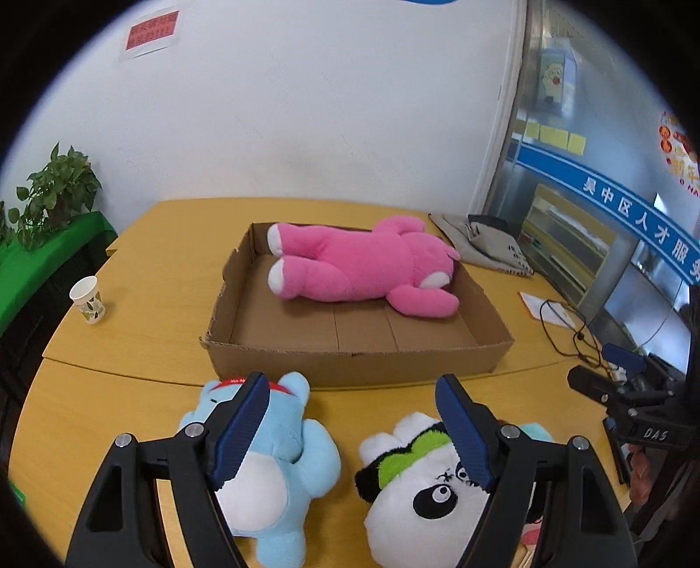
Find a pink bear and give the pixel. column 363, row 267
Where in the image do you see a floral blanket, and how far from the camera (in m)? I can't spot any floral blanket.
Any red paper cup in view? No
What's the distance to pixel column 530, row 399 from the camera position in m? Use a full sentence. From where the picture was taken, pixel column 530, row 399 is about 0.368 m away.
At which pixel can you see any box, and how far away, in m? column 359, row 363, 0.314 m
